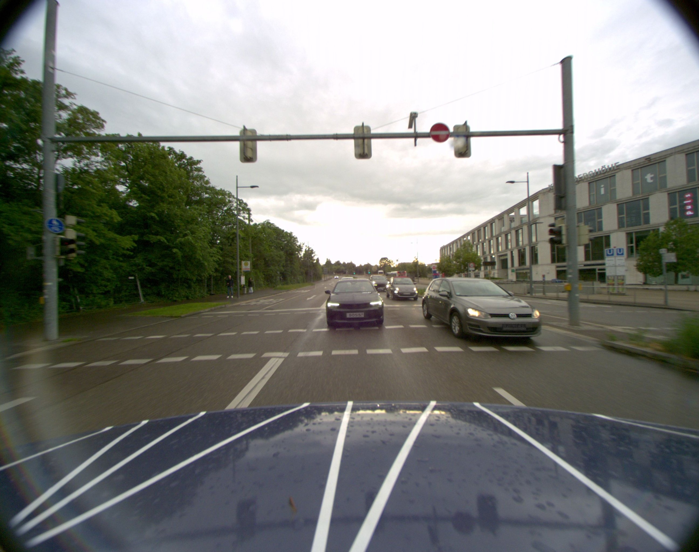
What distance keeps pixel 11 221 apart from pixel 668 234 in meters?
42.2

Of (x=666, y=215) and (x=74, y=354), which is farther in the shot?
(x=666, y=215)

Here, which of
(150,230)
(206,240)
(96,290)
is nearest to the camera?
(96,290)

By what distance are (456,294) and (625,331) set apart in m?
4.61

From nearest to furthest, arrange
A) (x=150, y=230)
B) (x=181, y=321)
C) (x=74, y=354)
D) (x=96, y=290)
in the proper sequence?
(x=74, y=354), (x=181, y=321), (x=96, y=290), (x=150, y=230)

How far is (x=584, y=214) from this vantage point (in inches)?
1416

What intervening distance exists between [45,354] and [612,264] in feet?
105

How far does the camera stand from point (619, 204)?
32628 mm

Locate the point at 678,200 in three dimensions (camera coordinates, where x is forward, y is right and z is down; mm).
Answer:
(28261, 37721, -8934)

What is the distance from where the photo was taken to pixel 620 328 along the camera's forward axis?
7.59 metres

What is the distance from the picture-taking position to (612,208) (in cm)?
3302

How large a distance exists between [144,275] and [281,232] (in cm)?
3861

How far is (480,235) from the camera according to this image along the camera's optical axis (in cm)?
6724

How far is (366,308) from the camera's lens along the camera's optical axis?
799cm

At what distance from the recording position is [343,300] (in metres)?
6.97

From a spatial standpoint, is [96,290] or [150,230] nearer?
[96,290]

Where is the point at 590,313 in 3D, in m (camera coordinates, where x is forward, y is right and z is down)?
(11.03, 10.77, 1.55)

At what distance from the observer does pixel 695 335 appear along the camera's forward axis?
13.2 ft

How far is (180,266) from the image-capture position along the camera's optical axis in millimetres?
19362

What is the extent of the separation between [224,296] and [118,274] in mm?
9315

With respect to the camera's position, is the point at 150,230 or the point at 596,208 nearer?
the point at 150,230

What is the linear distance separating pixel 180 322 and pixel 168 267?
25.2ft

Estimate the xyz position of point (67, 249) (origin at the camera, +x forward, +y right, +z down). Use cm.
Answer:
(711, -820, -85)
